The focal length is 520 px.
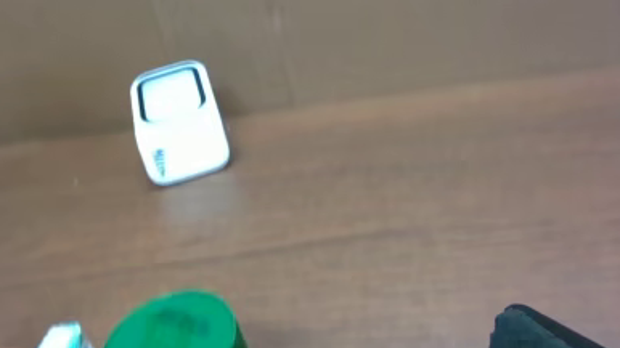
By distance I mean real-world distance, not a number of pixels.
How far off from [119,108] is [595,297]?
59.4 centimetres

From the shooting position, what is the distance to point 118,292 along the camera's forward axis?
0.404 m

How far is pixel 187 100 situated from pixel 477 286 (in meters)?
0.336

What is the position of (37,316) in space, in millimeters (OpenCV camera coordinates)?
(-215, 113, 394)

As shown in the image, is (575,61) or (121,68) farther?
(121,68)

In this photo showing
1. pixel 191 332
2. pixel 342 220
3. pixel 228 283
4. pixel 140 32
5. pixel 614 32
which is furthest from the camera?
pixel 140 32

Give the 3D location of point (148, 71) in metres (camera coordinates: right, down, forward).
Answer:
(-0.214, -0.136, 0.661)

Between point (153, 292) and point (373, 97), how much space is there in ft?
1.181

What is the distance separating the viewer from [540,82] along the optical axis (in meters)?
0.583

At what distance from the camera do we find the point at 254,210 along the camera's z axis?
470 millimetres

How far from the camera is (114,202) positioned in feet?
1.739

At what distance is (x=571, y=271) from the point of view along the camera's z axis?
347mm

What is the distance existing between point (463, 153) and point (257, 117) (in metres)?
0.264

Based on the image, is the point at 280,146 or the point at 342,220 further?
the point at 280,146

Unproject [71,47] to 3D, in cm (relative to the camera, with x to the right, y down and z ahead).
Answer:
(-32.3, -17.2, 66.2)

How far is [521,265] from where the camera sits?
0.359m

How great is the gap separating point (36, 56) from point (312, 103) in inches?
15.57

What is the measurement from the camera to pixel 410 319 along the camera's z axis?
335mm

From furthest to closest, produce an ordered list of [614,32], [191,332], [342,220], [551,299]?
1. [614,32]
2. [342,220]
3. [551,299]
4. [191,332]

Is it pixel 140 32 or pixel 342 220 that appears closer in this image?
pixel 342 220

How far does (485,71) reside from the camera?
0.604 meters

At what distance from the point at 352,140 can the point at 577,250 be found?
24.5 centimetres

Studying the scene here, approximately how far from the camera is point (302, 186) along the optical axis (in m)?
0.491
